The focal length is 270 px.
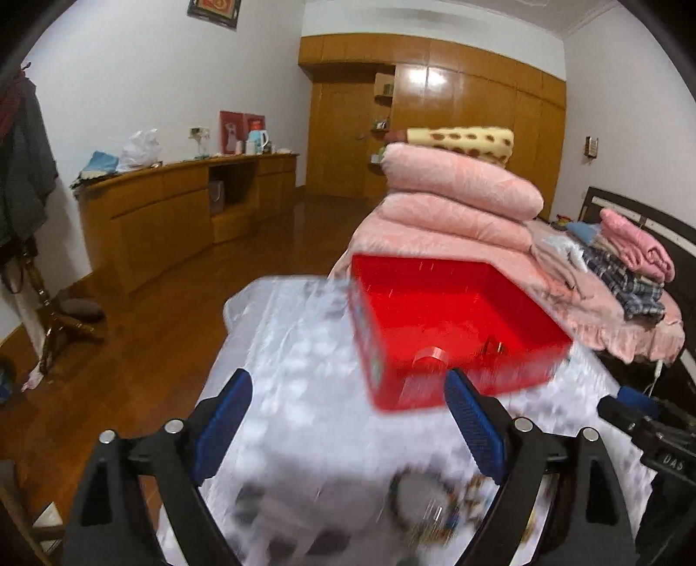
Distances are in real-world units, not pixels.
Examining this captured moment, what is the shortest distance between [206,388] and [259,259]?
152.6cm

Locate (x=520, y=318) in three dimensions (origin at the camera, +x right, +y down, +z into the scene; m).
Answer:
(0.258, 0.033, 0.342)

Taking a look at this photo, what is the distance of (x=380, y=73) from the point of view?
2.58m

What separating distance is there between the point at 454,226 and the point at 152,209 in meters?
1.47

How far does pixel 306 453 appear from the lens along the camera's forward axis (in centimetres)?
18.7

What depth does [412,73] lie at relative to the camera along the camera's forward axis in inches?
92.24

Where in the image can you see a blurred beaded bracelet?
(417,501)

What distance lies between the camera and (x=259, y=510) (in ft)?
0.45

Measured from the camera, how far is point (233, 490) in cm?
14.6

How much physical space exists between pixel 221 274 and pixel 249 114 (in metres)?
1.90

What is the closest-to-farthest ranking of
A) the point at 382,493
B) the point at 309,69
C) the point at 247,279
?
the point at 382,493 → the point at 247,279 → the point at 309,69

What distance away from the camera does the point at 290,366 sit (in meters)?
0.27

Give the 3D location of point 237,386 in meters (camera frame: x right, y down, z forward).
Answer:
(-0.042, 0.034, 0.091)

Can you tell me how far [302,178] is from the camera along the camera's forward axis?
3.73 meters

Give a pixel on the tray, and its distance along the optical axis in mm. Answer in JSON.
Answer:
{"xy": [447, 321], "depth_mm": 372}

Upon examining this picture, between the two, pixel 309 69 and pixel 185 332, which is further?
pixel 309 69

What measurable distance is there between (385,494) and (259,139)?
8.021 ft

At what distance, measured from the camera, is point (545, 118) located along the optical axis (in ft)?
6.93

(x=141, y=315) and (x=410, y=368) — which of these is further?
(x=141, y=315)
